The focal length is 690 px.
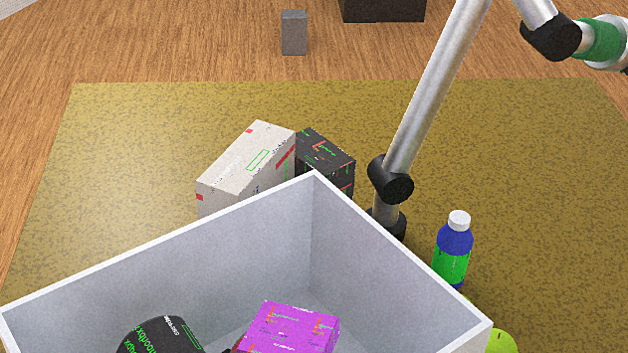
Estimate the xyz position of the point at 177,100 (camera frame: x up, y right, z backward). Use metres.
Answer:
(0.151, -0.273, -1.381)

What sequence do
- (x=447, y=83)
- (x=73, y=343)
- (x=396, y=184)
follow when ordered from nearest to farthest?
(x=73, y=343) → (x=447, y=83) → (x=396, y=184)

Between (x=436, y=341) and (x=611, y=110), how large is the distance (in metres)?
0.855

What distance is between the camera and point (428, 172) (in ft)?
4.041

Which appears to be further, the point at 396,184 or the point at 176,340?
the point at 396,184

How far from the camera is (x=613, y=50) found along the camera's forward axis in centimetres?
91.9

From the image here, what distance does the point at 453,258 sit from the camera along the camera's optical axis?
971 mm

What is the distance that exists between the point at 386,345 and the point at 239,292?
202 mm

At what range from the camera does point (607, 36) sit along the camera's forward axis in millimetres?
901

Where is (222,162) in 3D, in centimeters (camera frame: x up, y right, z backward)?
(1.8, -11.6, -87.7)

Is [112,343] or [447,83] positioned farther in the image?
[447,83]

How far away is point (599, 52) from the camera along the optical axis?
0.904m

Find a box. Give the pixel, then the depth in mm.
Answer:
[289,343], 717 mm

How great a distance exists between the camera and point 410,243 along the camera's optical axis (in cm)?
109.1

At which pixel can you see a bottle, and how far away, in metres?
(453, 249), 0.961 metres

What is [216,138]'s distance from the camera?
1.287 metres

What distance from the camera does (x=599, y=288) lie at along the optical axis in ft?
3.379

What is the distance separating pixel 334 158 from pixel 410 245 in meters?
0.215

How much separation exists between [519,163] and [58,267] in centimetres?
80.7
